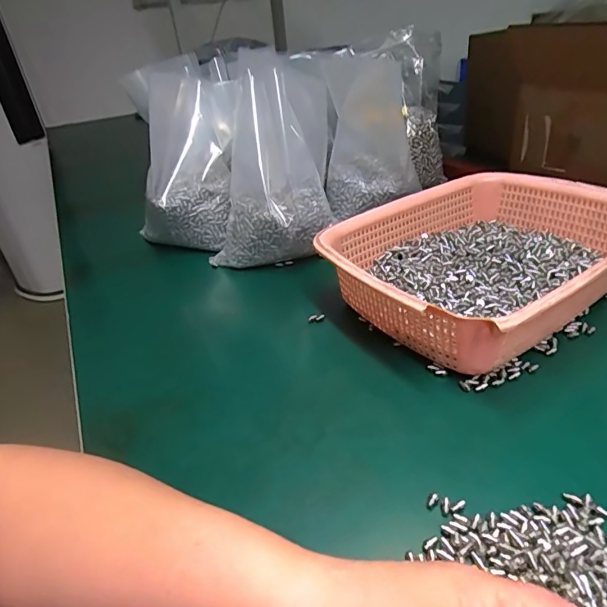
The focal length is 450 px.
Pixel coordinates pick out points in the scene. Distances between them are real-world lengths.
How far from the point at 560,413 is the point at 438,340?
102 mm

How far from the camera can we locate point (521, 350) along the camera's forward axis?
355 millimetres

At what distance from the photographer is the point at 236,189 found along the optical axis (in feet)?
1.81

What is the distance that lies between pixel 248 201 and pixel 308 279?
4.48 inches

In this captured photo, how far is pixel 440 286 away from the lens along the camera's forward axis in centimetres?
41.3

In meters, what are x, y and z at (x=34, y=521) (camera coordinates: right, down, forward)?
(-0.134, 0.108, 0.221)

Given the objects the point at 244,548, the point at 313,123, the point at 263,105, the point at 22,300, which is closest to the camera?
the point at 244,548

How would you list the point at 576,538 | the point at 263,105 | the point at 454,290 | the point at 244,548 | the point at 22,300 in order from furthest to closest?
the point at 22,300 > the point at 263,105 > the point at 454,290 > the point at 576,538 > the point at 244,548

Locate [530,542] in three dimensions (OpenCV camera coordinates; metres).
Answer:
(0.122, 0.128, 0.239)

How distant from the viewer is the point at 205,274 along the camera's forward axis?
0.59m

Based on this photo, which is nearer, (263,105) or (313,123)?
(263,105)

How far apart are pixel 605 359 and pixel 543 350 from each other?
5.0 centimetres

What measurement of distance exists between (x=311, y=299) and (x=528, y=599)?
38.1 centimetres

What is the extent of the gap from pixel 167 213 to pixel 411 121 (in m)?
0.36

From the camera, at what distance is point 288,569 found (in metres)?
0.18

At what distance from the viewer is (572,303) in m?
0.36

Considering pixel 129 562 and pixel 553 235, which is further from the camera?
pixel 553 235

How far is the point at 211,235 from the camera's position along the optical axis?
57.2cm

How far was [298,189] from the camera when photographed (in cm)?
52.4

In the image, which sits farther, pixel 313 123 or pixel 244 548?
pixel 313 123

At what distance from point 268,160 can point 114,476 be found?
0.36 metres

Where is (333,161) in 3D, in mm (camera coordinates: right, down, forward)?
(39, -187, 583)

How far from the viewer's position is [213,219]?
567 mm
